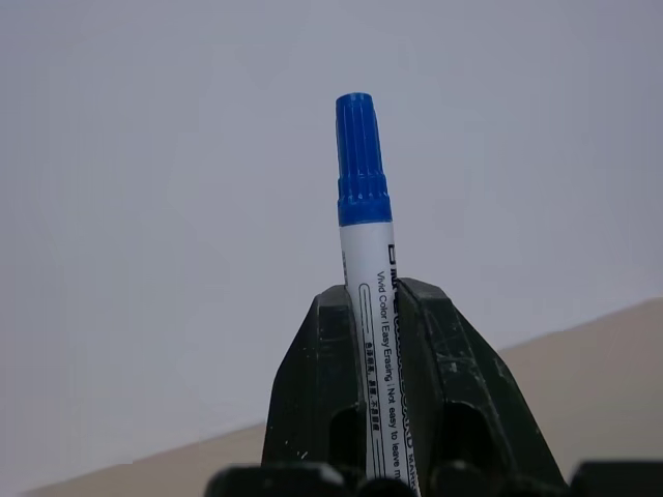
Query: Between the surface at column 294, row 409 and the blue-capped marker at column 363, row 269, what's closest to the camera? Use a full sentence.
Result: Between the surface at column 294, row 409 and the blue-capped marker at column 363, row 269, the one closer to the camera is the surface at column 294, row 409.
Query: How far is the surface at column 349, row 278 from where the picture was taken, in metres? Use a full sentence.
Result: Relative to the camera, the surface at column 349, row 278 sits at a depth of 0.093m.
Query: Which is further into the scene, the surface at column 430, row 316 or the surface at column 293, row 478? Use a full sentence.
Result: Of the surface at column 430, row 316 and the surface at column 293, row 478, the more distant from the viewpoint is the surface at column 430, row 316.
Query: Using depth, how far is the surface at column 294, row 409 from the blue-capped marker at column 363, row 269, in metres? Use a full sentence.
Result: A string stretched from the surface at column 294, row 409 to the blue-capped marker at column 363, row 269 would measure 0.039m.
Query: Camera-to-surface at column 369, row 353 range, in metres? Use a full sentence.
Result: Looking through the camera, the surface at column 369, row 353 is about 0.090m away.
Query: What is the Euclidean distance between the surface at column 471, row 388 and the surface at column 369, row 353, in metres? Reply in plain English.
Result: Straight-line distance, the surface at column 471, row 388 to the surface at column 369, row 353: 0.032m.
